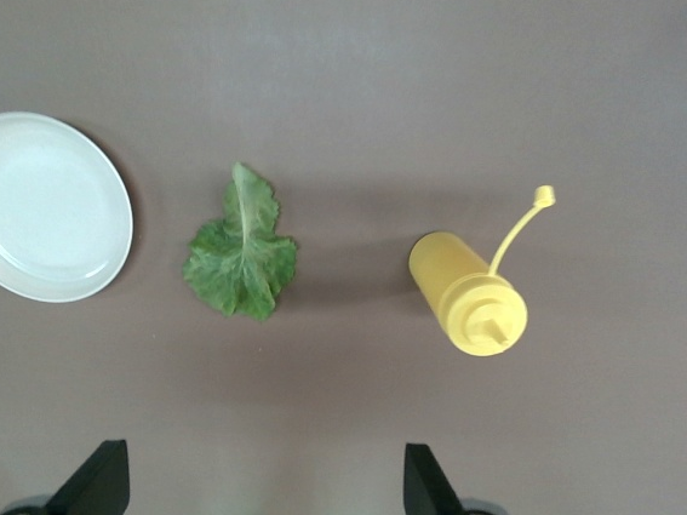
1. At a constant speed, which of the leaf or the yellow squeeze bottle seen at (x=475, y=303) would the camera reach later if heading straight for it?
A) the yellow squeeze bottle
B) the leaf
B
2. From the camera's view, is the claim 'the yellow squeeze bottle seen at (x=475, y=303) is not right of the leaf' mistaken?
A) yes
B) no
A
3. To give the leaf more sideways clearance from the yellow squeeze bottle seen at (x=475, y=303), which way should the leaf be slid in the image, right or left?
A) left
B) right
A
4. Which of the yellow squeeze bottle seen at (x=475, y=303) or the leaf could the wrist camera touch with a shorter straight move?
A) the leaf
B) the yellow squeeze bottle
B
